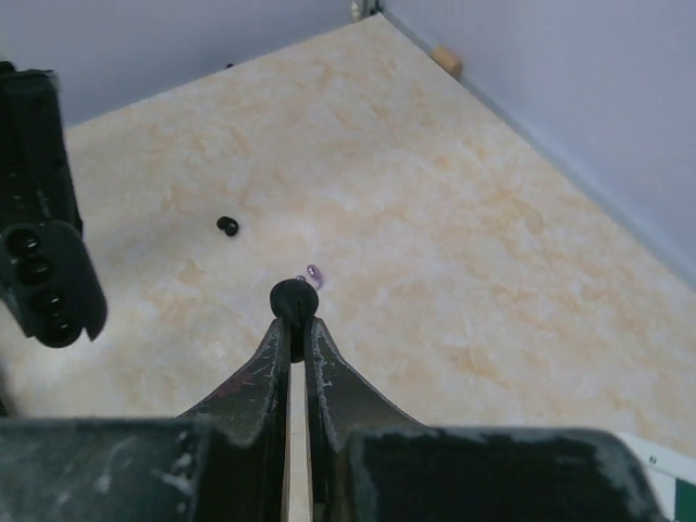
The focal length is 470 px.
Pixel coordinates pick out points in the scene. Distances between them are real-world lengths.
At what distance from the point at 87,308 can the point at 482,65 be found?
647 mm

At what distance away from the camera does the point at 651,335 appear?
1.617ft

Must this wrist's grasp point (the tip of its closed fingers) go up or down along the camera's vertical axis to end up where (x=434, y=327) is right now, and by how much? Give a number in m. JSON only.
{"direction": "down", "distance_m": 0.047}

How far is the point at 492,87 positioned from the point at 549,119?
106mm

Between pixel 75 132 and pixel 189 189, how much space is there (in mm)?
216

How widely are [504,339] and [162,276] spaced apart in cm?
37.4

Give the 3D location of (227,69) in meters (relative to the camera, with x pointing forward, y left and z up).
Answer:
(0.719, 0.188, 0.298)

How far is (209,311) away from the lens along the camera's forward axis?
0.497 m

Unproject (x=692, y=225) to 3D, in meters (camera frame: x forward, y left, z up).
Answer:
(0.524, -0.365, 0.038)

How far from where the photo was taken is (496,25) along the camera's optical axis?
0.640 metres

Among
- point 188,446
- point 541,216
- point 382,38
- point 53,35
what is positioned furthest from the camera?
point 382,38

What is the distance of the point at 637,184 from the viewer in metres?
0.559

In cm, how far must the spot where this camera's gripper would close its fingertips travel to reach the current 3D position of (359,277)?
37.6

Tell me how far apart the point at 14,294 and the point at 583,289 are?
0.513 meters

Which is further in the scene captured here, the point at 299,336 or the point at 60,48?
the point at 60,48

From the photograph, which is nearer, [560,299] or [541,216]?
[560,299]

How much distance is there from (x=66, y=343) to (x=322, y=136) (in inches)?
18.68

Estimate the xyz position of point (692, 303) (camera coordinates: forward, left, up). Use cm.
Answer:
(51.4, -35.8, -4.5)

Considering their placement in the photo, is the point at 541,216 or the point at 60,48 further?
the point at 60,48

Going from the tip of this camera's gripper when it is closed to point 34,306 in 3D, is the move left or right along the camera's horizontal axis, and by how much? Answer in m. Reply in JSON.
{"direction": "left", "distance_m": 0.141}

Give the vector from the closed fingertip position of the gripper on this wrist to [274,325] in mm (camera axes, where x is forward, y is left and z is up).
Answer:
(-14, 6, 3)

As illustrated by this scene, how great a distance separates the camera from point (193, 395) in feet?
1.474

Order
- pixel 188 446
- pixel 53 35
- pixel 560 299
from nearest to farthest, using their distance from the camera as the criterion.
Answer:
pixel 188 446 < pixel 560 299 < pixel 53 35

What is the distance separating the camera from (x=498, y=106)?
683mm

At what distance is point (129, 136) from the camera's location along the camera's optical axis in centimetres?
63.8

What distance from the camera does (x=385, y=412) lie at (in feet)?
0.255

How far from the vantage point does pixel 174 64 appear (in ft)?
2.420
